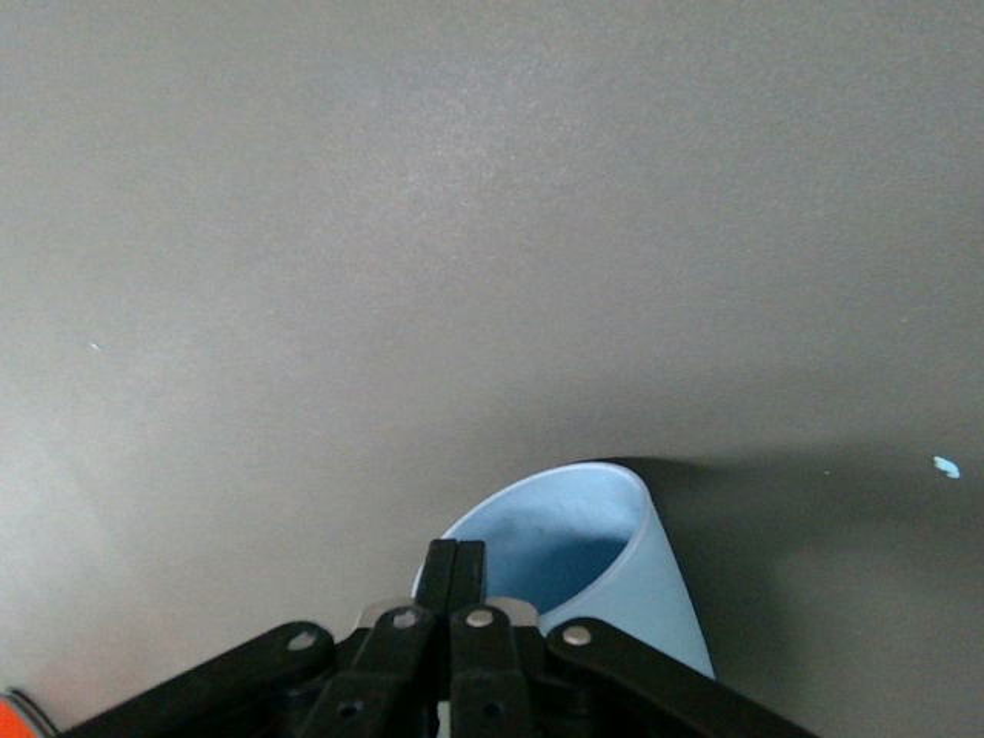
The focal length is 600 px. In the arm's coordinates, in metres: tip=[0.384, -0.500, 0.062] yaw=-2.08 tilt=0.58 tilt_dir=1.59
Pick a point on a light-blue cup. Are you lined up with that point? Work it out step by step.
Light-blue cup: pixel (575, 537)
Going straight down, the gripper lands at: (540, 506)
Gap right in the image ≈ 0.011 m
Gap up in the image ≈ -0.012 m
Image right, in the arm's axes = (cos(yaw), sin(yaw)) = (cos(-2.08), sin(-2.08)) = (-0.487, -0.873)
Image up, in the arm's axes = (-sin(yaw), cos(yaw)) = (0.873, -0.487)
Move = gap right × image right + gap up × image up = 0.011 × (-0.487, -0.873) + (-0.012) × (0.873, -0.487) = (-0.016, -0.004) m
Target = tip + move = (0.384, -0.500) + (-0.016, -0.004) = (0.368, -0.504) m
Distance to move = √((-0.016)² + (-0.004)²) = 0.016 m
Lined up (within 0.02 m)? 0.016 < 0.02, so yes
